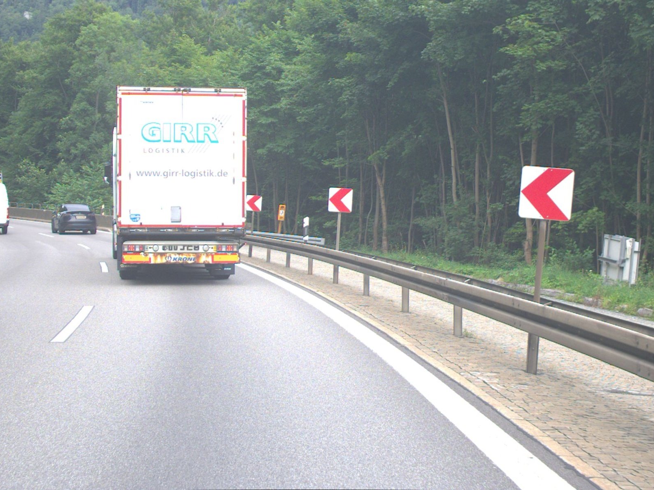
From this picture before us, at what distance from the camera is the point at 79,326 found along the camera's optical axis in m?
18.3

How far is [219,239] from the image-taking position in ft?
97.0

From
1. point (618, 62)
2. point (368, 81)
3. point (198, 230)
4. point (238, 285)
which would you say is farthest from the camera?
point (368, 81)

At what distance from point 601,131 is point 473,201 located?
12863 millimetres

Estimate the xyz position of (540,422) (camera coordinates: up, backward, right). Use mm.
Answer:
(-1298, -10375, 1577)

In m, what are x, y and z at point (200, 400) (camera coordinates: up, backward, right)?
(-1.28, -11.56, -1.05)

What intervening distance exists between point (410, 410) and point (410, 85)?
155 feet

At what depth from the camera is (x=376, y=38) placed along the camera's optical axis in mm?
57593

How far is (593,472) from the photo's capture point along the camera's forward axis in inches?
332

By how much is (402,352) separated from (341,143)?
57.2 m

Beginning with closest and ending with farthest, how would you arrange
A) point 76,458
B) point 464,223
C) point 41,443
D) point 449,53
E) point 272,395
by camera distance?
point 76,458
point 41,443
point 272,395
point 449,53
point 464,223

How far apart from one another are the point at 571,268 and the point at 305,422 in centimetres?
3009

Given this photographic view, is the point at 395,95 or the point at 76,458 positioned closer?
the point at 76,458

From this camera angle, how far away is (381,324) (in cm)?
1904

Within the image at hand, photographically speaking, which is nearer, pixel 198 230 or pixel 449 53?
pixel 198 230

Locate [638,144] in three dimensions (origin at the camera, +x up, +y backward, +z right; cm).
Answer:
(302, -4264, 944)

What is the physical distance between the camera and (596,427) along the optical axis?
10.5 metres

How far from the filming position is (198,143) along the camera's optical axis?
88.0 feet

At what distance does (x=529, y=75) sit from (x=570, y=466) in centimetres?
4366

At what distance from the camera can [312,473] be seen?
8.32m

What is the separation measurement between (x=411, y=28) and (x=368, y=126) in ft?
50.1

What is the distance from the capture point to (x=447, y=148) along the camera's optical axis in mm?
60551

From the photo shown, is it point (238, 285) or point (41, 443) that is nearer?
point (41, 443)
